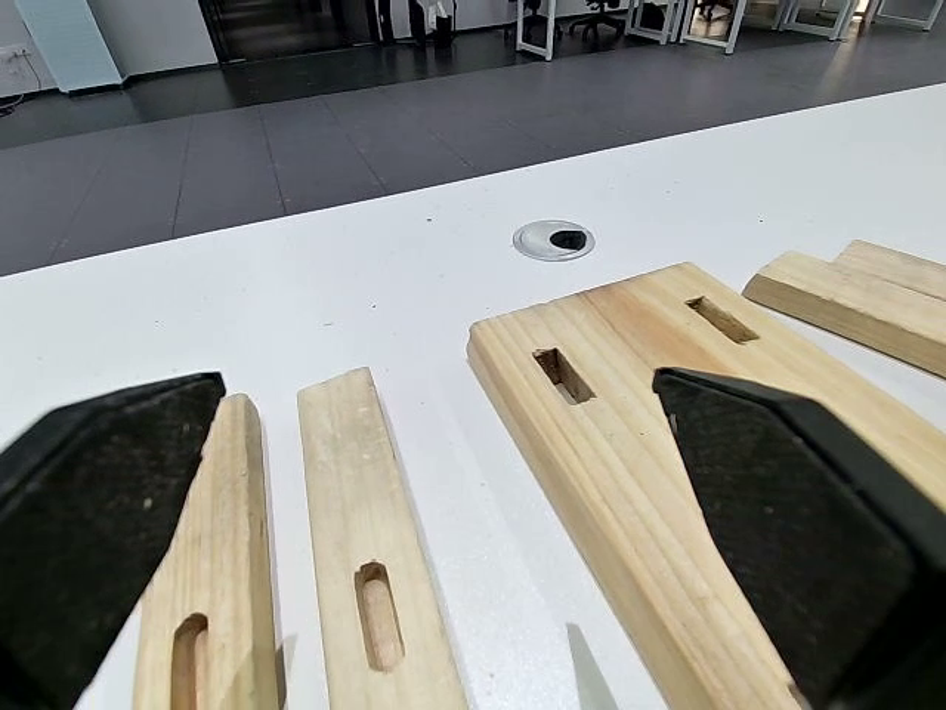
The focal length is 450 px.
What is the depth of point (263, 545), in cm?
18.0
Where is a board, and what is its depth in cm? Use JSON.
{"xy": [389, 658], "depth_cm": 14.1}
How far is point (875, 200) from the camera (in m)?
0.395
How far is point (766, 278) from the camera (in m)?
0.276
